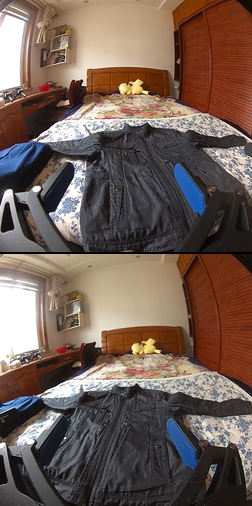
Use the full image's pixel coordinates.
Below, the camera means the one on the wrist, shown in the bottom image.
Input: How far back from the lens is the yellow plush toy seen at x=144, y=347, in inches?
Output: 72.9 inches
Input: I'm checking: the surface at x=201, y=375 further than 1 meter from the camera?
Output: no
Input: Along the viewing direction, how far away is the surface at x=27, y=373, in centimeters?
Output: 100.7 centimeters
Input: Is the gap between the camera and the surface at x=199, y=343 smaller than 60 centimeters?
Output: no
